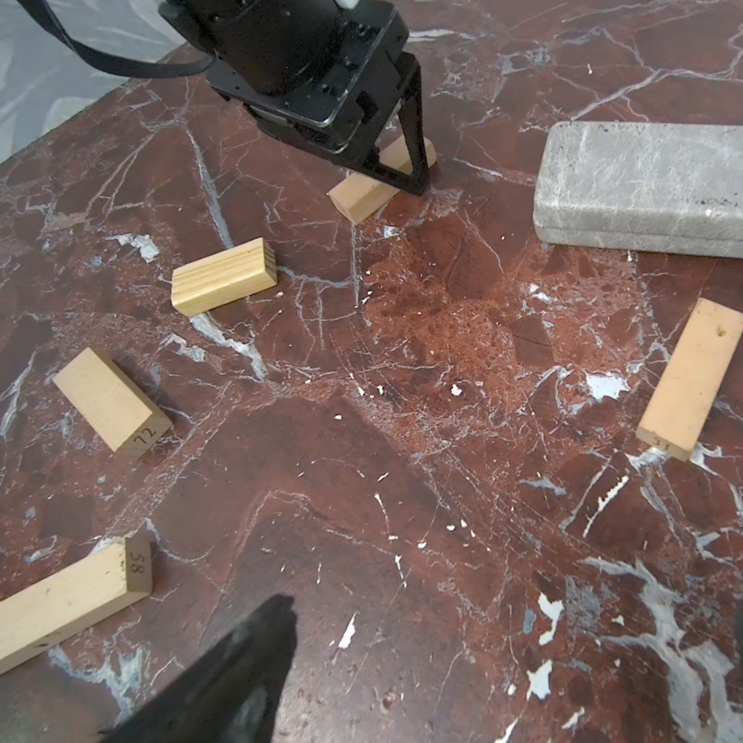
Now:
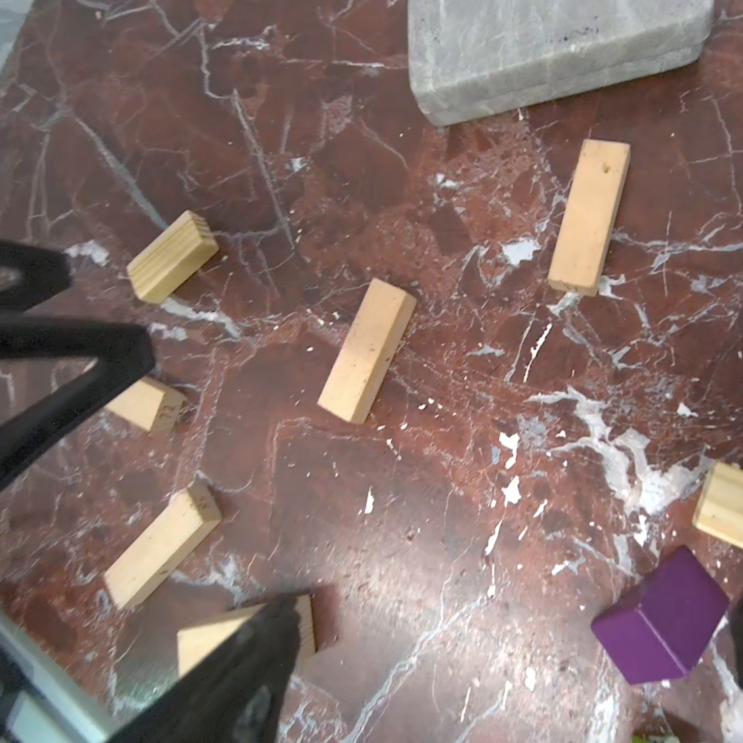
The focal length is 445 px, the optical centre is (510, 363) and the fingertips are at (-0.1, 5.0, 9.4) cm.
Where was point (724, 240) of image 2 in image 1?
out of view
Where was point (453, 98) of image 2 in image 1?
[573, 220]
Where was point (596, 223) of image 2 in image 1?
[703, 383]
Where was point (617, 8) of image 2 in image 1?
out of view
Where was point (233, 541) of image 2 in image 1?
[151, 628]
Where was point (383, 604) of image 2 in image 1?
out of view
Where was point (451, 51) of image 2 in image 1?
[584, 180]
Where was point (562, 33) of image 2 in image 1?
[700, 197]
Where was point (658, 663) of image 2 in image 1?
out of view
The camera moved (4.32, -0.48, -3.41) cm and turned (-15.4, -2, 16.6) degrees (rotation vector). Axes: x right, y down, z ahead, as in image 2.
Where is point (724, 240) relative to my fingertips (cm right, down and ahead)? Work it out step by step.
Match in image 1: out of view, so can't triangulate
Depth by eye ≈ 22.6 cm
Right of the camera ≈ 10.9 cm
Down from the camera ≈ -5.9 cm
Offset = (right, down, depth) − fingertips = (10.9, -5.9, 22.6) − (-0.1, 5.0, 9.4) = (11.0, -10.9, 13.2) cm
Between the fingers? no
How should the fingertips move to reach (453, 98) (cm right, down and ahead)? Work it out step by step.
Match in image 1: (573, 220)
Lens distortion: small
Without the rotation = (573, 220) rotated by (15.4, 2, -16.6) degrees = (530, 55)
Parallax in x = 530 − 453 = 77 px
Pixels from centre = 530 − 510 = 20 px
Depth = (focal length × move right − pixels from centre × move ahead) / parallax = (445 × 4.32 − 20 × (-3.41)) / 77 = (1922.4 − (-68.2)) / 77 = 1990.6 / 77 = 25.9 cm
Right of the camera ≈ -3.3 cm
Down from the camera ≈ -14.6 cm
Offset = (right, down, depth) − fingertips = (-3.3, -14.6, 25.9) − (-0.1, 5.0, 9.4) = (-3.2, -19.6, 16.5) cm
Between the fingers? no
